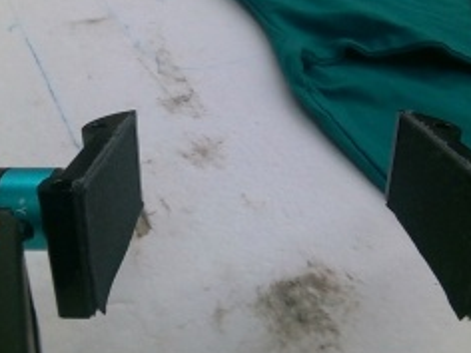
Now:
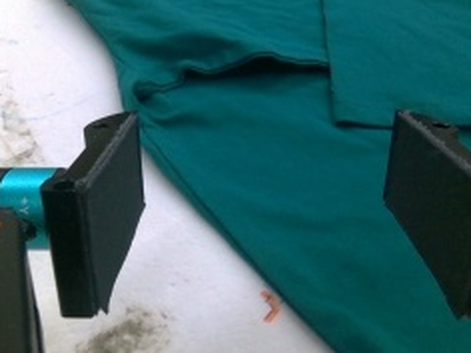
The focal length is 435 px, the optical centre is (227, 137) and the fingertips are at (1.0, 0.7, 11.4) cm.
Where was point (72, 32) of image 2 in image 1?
[218, 0]
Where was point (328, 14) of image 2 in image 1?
out of view
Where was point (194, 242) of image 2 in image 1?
[372, 210]
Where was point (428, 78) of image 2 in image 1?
out of view
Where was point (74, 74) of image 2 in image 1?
[224, 36]
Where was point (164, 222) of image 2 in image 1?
[337, 187]
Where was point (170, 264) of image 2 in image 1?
[349, 228]
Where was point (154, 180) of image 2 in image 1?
[320, 145]
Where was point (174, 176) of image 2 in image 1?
[347, 143]
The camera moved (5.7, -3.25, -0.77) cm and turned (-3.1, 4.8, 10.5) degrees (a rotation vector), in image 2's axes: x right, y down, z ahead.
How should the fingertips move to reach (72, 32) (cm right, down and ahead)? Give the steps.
In image 1: (218, 0)
Lens distortion: small
Without the rotation = (218, 0) rotated by (3.1, -4.8, -10.5) degrees = (153, -20)
Parallax in x = 153 - 72 = 81 px
Pixels from centre = 153 - 227 = -74 px
Depth = (focal length × move right - pixels from centre × move ahead) / parallax = (435 × 5.7 - (-74) × (-0.77)) / 81 = (2479.5 - 56.98) / 81 = 2422.52 / 81 = 29.9 cm
Right of the camera = (x - centre x) × depth / focal length = (72 - 227) × 29.9 / 435 = -10.7 cm
Down from the camera = (y - centre y) × depth / focal length = (32 - 137) × 29.9 / 435 = -7.2 cm
Offset = (right, down, depth) - fingertips = (-10.7, -7.2, 29.9) - (1.0, 0.7, 11.4) = (-11.7, -7.9, 18.5) cm
Is that point where the fingertips would close? no
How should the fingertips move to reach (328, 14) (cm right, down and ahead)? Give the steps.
In image 1: out of view, so can't triangulate
Estimated depth ≈ 28.9 cm
Right of the camera = (x - centre x) × depth / focal length = (328 - 227) × 28.9 / 435 = 6.7 cm
Down from the camera = (y - centre y) × depth / focal length = (14 - 137) × 28.9 / 435 = -8.2 cm
Offset = (right, down, depth) - fingertips = (6.7, -8.2, 28.9) - (1.0, 0.7, 11.4) = (5.7, -8.9, 17.5) cm
Is that point where the fingertips would close? no
